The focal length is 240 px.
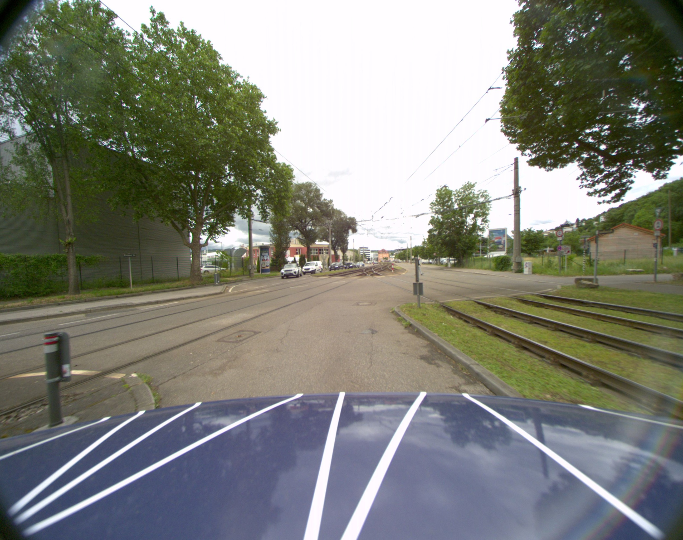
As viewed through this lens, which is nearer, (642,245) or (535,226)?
(642,245)

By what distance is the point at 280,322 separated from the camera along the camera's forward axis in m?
7.12

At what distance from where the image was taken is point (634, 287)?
10.8m

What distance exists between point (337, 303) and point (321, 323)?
1763 mm

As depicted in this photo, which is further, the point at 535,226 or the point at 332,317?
the point at 535,226

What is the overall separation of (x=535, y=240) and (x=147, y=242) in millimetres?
73945

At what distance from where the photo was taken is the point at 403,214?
2608 cm

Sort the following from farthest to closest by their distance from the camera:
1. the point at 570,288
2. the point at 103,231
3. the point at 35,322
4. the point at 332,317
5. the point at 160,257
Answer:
1. the point at 160,257
2. the point at 103,231
3. the point at 570,288
4. the point at 35,322
5. the point at 332,317

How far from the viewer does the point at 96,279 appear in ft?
67.9

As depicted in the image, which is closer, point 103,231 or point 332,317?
point 332,317

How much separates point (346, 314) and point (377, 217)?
2085 centimetres

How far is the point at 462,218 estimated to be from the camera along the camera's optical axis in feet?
124

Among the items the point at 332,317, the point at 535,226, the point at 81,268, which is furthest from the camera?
the point at 535,226

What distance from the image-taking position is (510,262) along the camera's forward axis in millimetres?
25869

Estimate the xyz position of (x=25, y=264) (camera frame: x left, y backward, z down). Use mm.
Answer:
(19944, -15089, -494)

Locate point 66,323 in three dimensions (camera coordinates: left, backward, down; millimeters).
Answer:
(9185, -7955, 1689)

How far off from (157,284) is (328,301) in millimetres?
20769

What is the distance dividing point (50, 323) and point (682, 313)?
18960 mm

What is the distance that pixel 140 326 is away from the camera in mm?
7099

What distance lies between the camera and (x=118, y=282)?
19.7 metres

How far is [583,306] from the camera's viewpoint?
7.53 metres

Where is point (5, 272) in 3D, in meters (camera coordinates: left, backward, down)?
(20.16, -14.32, -0.02)

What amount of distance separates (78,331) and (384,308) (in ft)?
28.7
